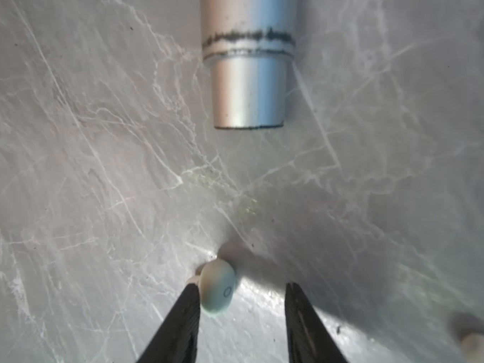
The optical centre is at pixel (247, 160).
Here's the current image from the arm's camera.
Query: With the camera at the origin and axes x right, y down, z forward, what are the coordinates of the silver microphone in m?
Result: [0.002, -0.026, 0.071]
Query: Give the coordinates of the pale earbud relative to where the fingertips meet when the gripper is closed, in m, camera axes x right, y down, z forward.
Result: [-0.009, 0.001, 0.006]
